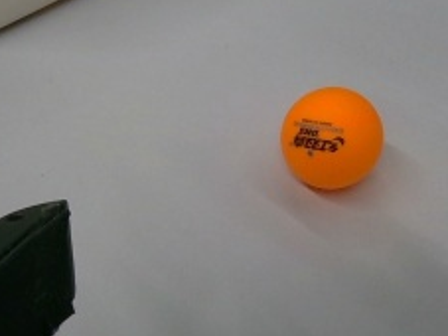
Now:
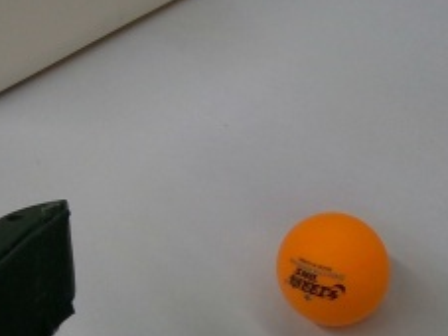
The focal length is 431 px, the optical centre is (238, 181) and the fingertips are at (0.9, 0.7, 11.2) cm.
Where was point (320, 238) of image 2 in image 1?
[321, 103]
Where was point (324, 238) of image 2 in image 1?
[325, 103]
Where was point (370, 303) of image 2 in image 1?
[366, 160]
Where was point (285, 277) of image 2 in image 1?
[289, 140]
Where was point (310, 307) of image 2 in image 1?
[313, 165]
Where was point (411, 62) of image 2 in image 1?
out of view
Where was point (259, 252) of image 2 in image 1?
[261, 136]
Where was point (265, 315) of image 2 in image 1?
[269, 187]
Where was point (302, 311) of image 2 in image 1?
[305, 173]
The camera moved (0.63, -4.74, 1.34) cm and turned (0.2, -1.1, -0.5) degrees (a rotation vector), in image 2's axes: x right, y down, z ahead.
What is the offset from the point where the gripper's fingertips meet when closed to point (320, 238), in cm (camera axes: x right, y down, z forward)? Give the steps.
Match in image 1: (321, 103)
Lens distortion: small
With the camera's turn undone = (321, 103) rotated by (-0.2, 1.1, 0.5) degrees = (330, 105)
Parallax in y = 105 - 238 = -133 px
Pixels from centre = 105 - 181 = -76 px
Depth = (focal length * move down - pixels from centre * move ahead) / parallax = (431 * (-4.74) - (-76) * 1.34) / (-133) = (-2042.94 - (-101.84)) / (-133) = -1941.1 / (-133) = 14.6 cm
Right of the camera = (x - centre x) * depth / focal length = (320 - 238) * 14.6 / 431 = 2.8 cm
Down from the camera = (y - centre y) * depth / focal length = (238 - 181) * 14.6 / 431 = 1.9 cm
From the fingertips = (right, down, depth) - fingertips = (2.8, 1.9, 14.6) - (0.9, 0.7, 11.2) = (1.9, 1.2, 3.4) cm
Between the fingers? no
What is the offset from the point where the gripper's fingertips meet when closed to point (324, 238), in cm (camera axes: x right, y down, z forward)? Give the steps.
Match in image 1: (325, 103)
Lens distortion: small
With the camera's turn undone = (325, 103) rotated by (-0.2, 1.1, 0.5) degrees = (334, 105)
Parallax in y = 105 - 238 = -133 px
Pixels from centre = 105 - 181 = -76 px
Depth = (focal length * move down - pixels from centre * move ahead) / parallax = (431 * (-4.74) - (-76) * 1.34) / (-133) = (-2042.94 - (-101.84)) / (-133) = -1941.1 / (-133) = 14.6 cm
Right of the camera = (x - centre x) * depth / focal length = (324 - 238) * 14.6 / 431 = 2.9 cm
Down from the camera = (y - centre y) * depth / focal length = (238 - 181) * 14.6 / 431 = 1.9 cm
From the fingertips = (right, down, depth) - fingertips = (2.9, 1.9, 14.6) - (0.9, 0.7, 11.2) = (2.0, 1.2, 3.4) cm
Between the fingers? no
